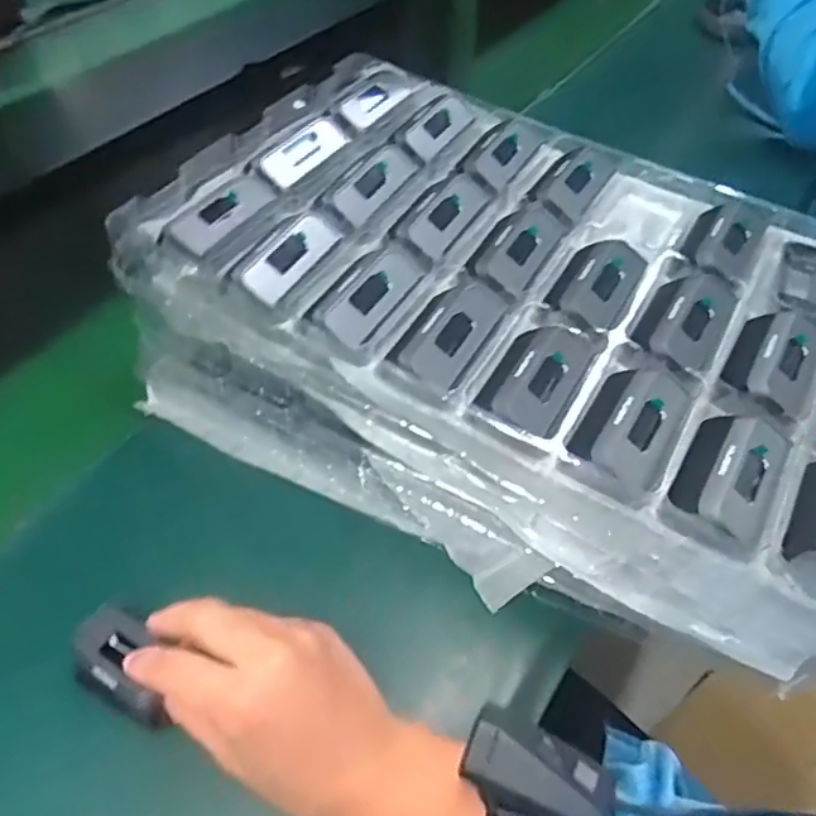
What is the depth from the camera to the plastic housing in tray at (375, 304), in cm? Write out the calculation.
Edges: (331, 334), (412, 256)
Real span parallel to the image plane ≈ 6.9 cm
Apparent span = √((412 − 331)² + (334 − 256)²) = 112 px
Focal length ≈ 710 px
Distance from the camera = focal length × real span ÷ apparent span = 710 × 6.9 ÷ 112 = 43.7 cm
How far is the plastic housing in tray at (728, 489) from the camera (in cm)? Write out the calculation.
Edges: (760, 417), (708, 525)
Real span parallel to the image plane ≈ 6.4 cm
Apparent span = √((760 − 708)² + (525 − 417)²) = 120 px
Distance from the camera = focal length × real span ÷ apparent span = 710 × 6.4 ÷ 120 = 37.9 cm
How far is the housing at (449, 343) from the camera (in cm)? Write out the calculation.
Edges: (483, 283), (417, 379)
Real span parallel to the image plane ≈ 6.8 cm
Apparent span = √((483 − 417)² + (379 − 283)²) = 116 px
Distance from the camera = focal length × real span ÷ apparent span = 710 × 6.8 ÷ 116 = 41.6 cm
